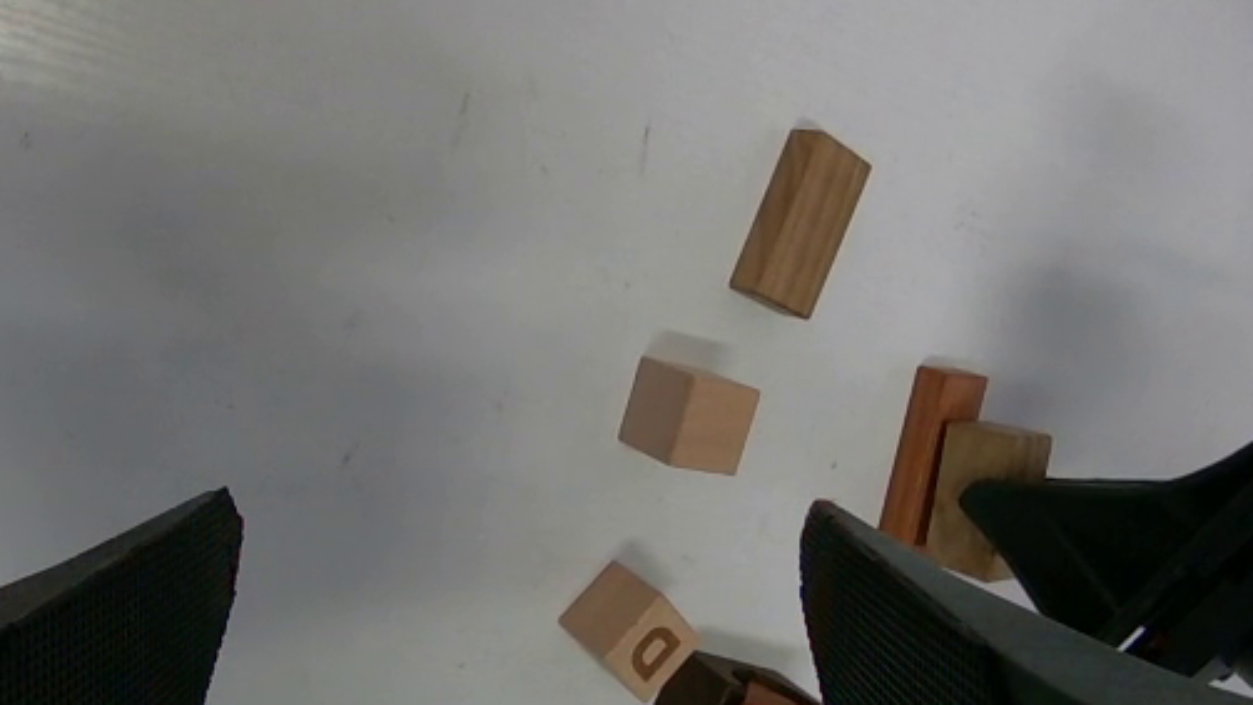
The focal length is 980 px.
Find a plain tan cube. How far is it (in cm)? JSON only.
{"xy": [691, 414], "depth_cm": 31.1}
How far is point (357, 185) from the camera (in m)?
0.265
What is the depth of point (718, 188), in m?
0.329
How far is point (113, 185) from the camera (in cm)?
23.4
